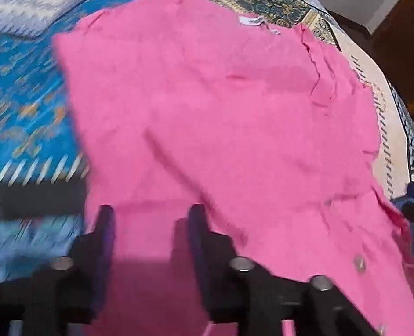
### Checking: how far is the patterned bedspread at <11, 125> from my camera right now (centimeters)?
14.8 cm from the camera.

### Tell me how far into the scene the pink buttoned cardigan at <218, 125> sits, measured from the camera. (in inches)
Maybe 7.1 in.

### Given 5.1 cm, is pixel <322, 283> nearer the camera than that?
No.

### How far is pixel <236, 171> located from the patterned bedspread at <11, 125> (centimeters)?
Around 15.5 cm.

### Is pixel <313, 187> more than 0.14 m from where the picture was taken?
Yes.

